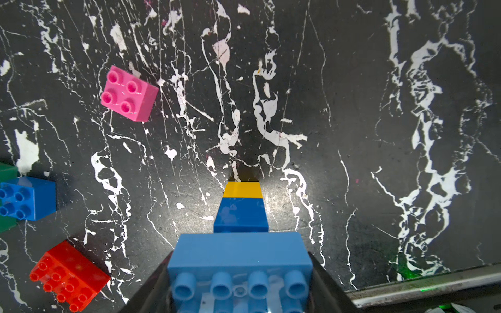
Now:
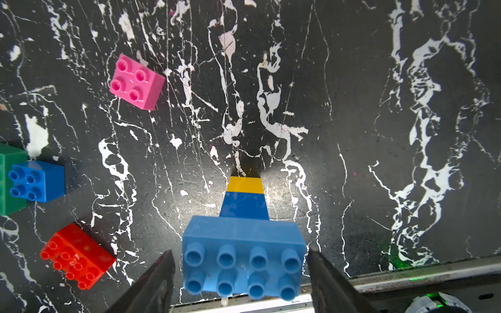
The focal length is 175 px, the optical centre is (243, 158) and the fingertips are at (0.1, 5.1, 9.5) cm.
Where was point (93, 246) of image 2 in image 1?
[86, 264]
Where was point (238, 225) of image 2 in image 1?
[234, 246]
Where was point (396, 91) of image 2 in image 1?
[396, 95]
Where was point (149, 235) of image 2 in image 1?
[144, 251]
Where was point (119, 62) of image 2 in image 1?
[110, 74]
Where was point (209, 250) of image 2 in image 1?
[200, 281]
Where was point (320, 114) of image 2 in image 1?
[319, 120]
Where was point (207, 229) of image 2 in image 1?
[198, 254]
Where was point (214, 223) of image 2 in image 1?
[207, 246]
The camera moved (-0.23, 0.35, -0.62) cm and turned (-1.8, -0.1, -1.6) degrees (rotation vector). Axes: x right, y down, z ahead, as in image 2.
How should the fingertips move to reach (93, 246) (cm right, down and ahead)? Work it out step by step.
In image 1: (86, 264)
Lens distortion: small
With the camera's turn undone = (86, 264) rotated by (1.8, 0.1, 1.6) degrees = (87, 252)
Shift in x = 87 - 93 = -6 px, too small to triangulate
Estimated depth ≈ 20.1 cm
Right of the camera ≈ -17.3 cm
Down from the camera ≈ 9.4 cm
Offset = (right, down, depth) - fingertips = (-17.3, 9.4, 20.1) - (0.1, 5.1, 9.5) = (-17.4, 4.3, 10.6) cm
Between the fingers? no
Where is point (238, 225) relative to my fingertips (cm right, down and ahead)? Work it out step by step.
In image 1: (234, 246)
Lens distortion: small, but non-square pixels can throw off triangulation
Estimated depth ≈ 8.7 cm
Right of the camera ≈ -0.2 cm
Down from the camera ≈ 3.1 cm
Offset = (right, down, depth) - fingertips = (-0.2, 3.1, 8.7) - (0.1, 5.1, 9.5) = (-0.3, -2.0, -0.8) cm
Between the fingers? no
